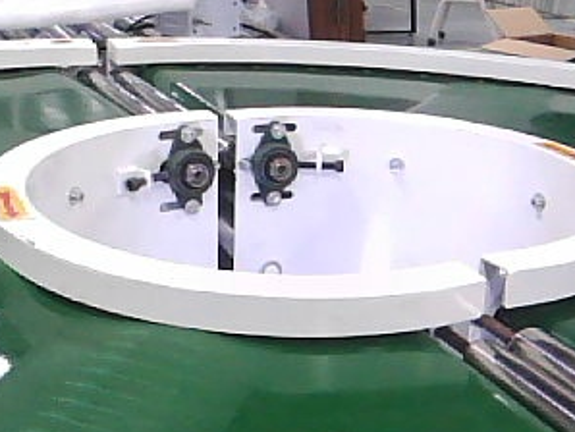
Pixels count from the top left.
Tell me the distance from the viewpoint to the surface at [529, 170]. [millimetres]

1083

Is the surface at [182, 135] in excess of 600 mm from the lens? (Y/N)

Y.

The surface at [2, 110] — depth in millimetres?

1285

Is the surface at [425, 60] set back farther from the camera than the surface at [473, 226]? (Y/N)

Y.

